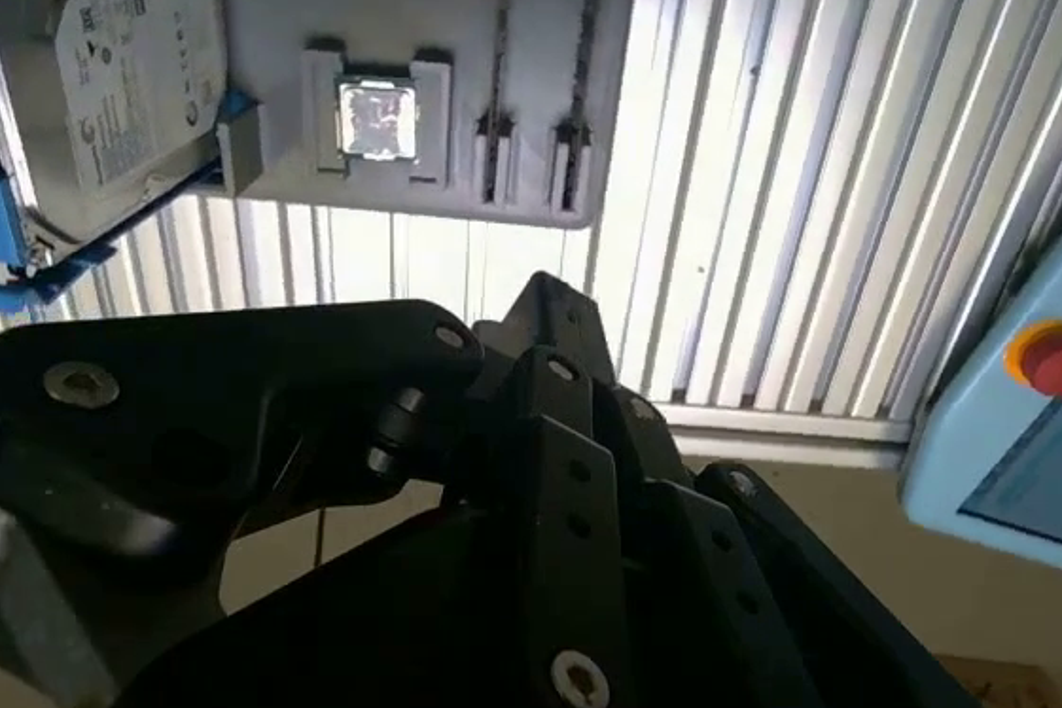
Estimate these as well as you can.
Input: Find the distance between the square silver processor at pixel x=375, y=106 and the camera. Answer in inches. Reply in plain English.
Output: The square silver processor at pixel x=375, y=106 sits about 12.8 inches away.
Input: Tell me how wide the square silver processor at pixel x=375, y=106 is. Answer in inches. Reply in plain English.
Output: Roughly 1.3 inches.
